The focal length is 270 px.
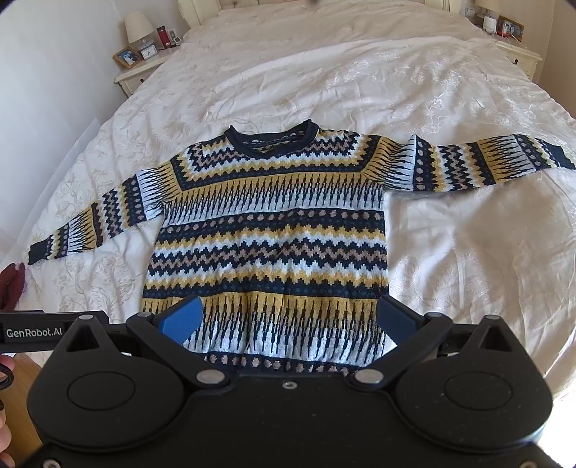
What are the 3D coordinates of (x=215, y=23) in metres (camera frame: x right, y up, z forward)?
(-0.419, 1.183, 1.098)

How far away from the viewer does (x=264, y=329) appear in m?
0.335

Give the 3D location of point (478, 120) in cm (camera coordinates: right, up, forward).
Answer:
(44.0, 27.3, 47.5)

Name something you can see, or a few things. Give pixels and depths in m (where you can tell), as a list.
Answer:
- white bed cover (360, 83): 0.593 m
- small bedside table (134, 77): 1.383 m
- lamp (138, 28)
- sweater (266, 234): 0.409 m

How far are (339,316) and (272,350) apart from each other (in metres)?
0.096

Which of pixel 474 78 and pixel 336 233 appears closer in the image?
pixel 336 233

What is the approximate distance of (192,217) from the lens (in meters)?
0.461

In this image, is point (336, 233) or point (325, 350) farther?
point (336, 233)

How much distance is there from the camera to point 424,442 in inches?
1.37

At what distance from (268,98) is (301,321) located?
553 mm

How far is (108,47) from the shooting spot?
1.202m

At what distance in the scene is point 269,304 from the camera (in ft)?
1.147

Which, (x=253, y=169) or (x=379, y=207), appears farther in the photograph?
(x=253, y=169)

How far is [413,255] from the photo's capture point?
357 mm

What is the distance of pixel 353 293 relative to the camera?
1.113 feet

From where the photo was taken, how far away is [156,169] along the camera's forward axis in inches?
20.71

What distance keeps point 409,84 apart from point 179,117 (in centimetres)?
64.8

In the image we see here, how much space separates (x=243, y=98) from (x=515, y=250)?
68.6cm
